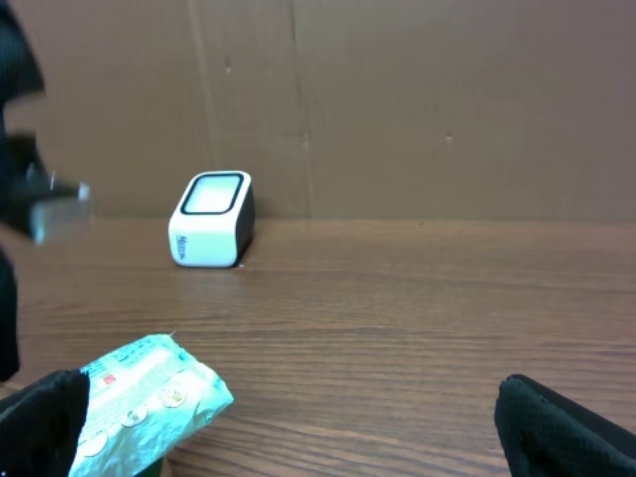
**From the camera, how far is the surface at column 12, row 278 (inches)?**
8.5 inches

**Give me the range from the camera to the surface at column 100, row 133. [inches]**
26.5 inches

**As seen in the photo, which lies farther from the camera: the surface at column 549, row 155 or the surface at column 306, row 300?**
the surface at column 549, row 155

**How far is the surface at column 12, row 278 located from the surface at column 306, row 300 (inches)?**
11.1 inches

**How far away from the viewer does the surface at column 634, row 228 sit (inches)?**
21.4 inches

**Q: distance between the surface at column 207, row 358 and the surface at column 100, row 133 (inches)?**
18.8 inches

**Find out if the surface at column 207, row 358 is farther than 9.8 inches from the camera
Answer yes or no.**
yes

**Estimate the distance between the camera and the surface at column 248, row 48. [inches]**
22.3 inches

